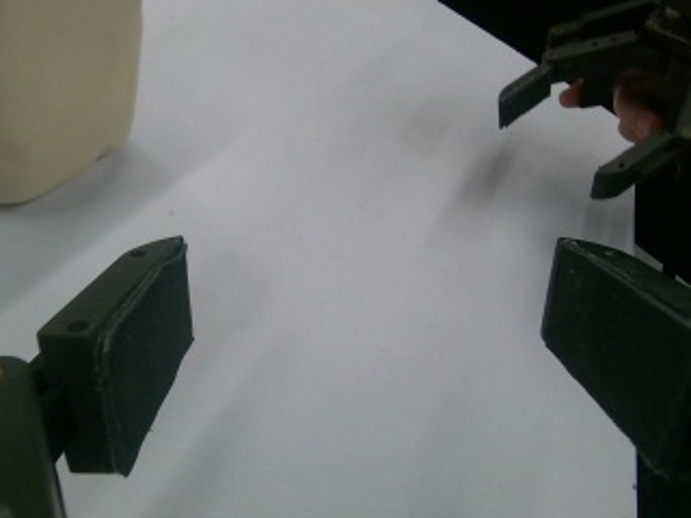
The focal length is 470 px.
how far away is the cup at pixel (1,87) from the camera in this shot
(Unit: cm) About 13.8 cm
Could you work out the distance between point (80,488) and the cup at pixel (1,87) (cm)? About 12.8 cm
Next: point (260,24) or point (80,488), which is closer to the camera? Point (80,488)
At what distance from the camera does point (424,495) appear (cm)? About 19.0 cm
